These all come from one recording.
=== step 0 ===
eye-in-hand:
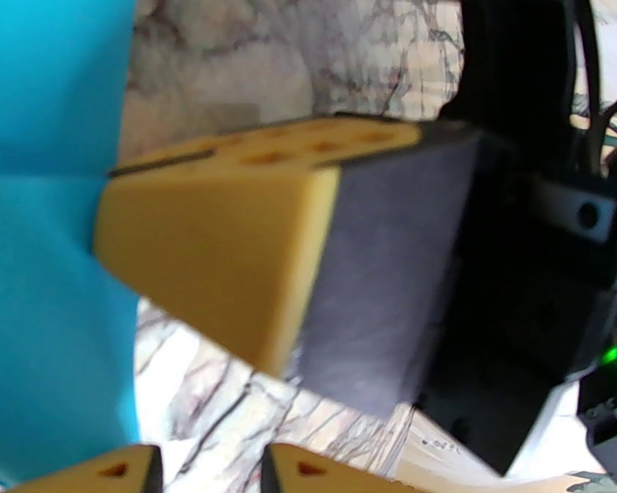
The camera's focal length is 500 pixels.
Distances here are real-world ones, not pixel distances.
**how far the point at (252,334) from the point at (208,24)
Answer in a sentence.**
Going straight from the point at (252,334) to the point at (208,24) covers 7.9 centimetres.

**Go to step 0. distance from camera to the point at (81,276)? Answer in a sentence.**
Seen from the camera, the point at (81,276) lies at a depth of 8.9 centimetres.

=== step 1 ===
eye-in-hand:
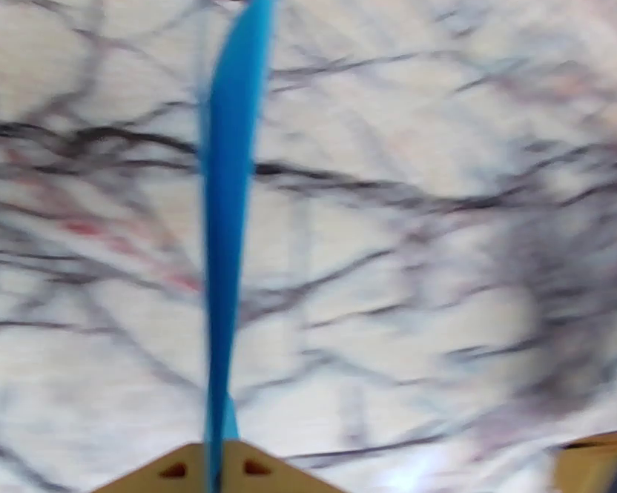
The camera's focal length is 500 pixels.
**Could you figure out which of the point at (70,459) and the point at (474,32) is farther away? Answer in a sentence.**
In this photo, of the point at (70,459) and the point at (474,32), the more distant one is the point at (474,32).

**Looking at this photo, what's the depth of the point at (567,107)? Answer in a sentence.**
Measured from the camera, the point at (567,107) is 29.2 centimetres away.

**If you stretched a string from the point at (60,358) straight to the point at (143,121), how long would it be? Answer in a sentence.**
The distance separating the point at (60,358) and the point at (143,121) is roughly 11.2 centimetres.

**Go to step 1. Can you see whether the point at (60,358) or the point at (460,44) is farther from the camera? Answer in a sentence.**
Of the point at (60,358) and the point at (460,44), the camera is farther from the point at (460,44).

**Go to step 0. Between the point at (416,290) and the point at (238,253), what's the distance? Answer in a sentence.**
The vector from the point at (416,290) to the point at (238,253) has a length of 3.5 centimetres.

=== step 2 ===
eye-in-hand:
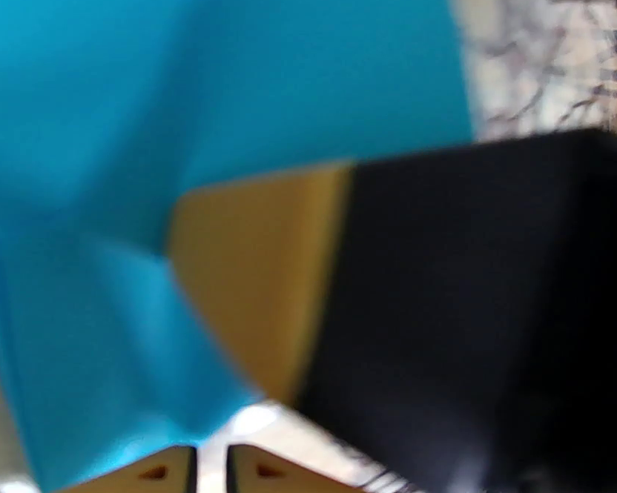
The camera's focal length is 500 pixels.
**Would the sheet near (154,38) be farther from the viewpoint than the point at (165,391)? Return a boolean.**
false

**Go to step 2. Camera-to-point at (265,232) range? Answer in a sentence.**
In camera coordinates, the point at (265,232) has a depth of 7.0 centimetres.

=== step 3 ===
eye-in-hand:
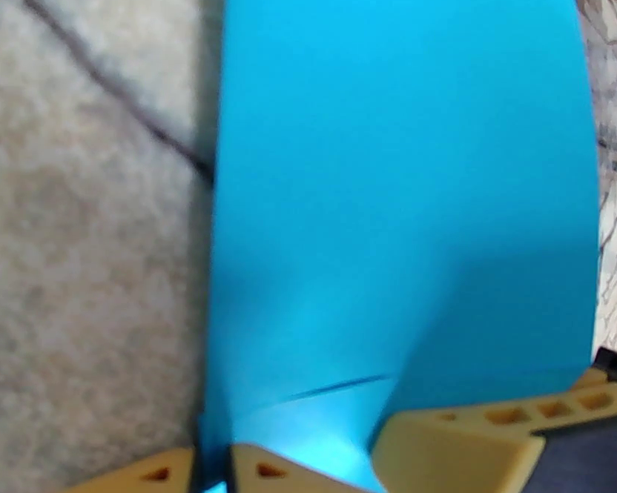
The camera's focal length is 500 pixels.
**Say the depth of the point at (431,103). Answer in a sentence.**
Seen from the camera, the point at (431,103) lies at a depth of 9.7 centimetres.

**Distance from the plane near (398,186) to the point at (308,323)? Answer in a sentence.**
A straight line from the point at (308,323) to the plane near (398,186) would be 3.2 centimetres long.

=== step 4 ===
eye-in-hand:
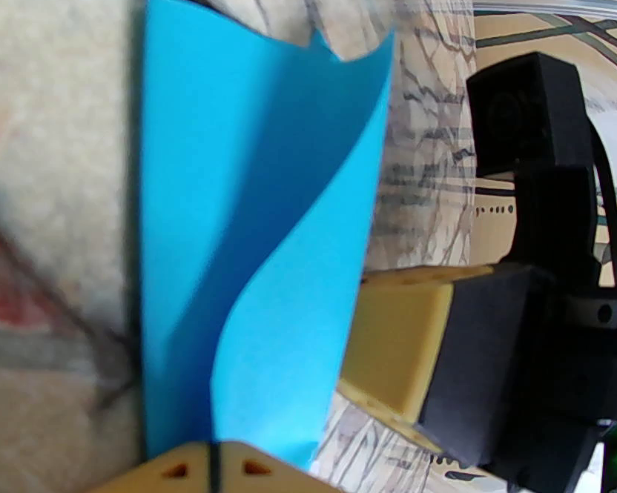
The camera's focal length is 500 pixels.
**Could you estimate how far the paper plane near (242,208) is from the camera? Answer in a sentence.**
The paper plane near (242,208) appears at a camera distance of 8.6 centimetres.

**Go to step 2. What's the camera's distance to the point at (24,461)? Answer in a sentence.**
The z-distance from the camera to the point at (24,461) is 8.2 centimetres.

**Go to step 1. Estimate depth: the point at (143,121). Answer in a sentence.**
The point at (143,121) lies at roughly 20.9 centimetres from the camera.

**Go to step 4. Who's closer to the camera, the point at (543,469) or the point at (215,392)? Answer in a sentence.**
In the depth comparison of the point at (543,469) and the point at (215,392), the closer one is the point at (215,392).

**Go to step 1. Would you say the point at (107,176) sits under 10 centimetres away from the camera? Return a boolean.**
false

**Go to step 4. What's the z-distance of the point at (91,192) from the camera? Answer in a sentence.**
The camera sees the point at (91,192) at a depth of 6.7 centimetres.

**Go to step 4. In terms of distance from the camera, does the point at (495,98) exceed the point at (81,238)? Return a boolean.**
true

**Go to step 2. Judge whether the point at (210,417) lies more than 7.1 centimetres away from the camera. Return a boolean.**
true

